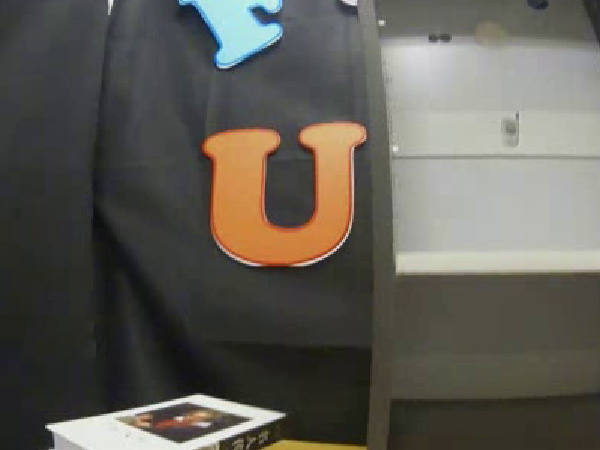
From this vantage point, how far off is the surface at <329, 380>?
The depth is 75.8 cm.
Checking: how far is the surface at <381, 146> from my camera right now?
About 36.6 cm from the camera.
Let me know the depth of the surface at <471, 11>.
Close to 64.4 cm.
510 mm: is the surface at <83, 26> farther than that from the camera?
yes
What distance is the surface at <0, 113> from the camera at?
Somewhere near 72.9 cm.
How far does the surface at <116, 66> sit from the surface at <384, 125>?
Estimated: 81.1 cm.
